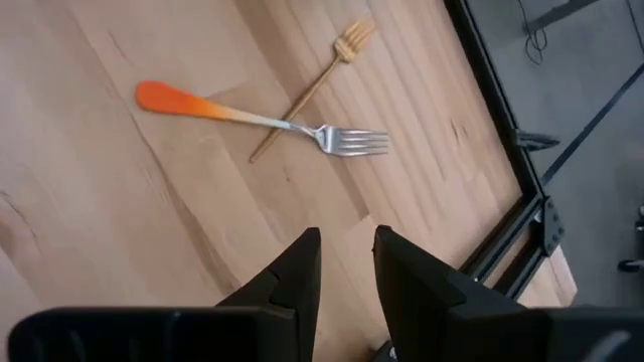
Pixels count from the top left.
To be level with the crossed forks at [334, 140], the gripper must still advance 19.3 cm.
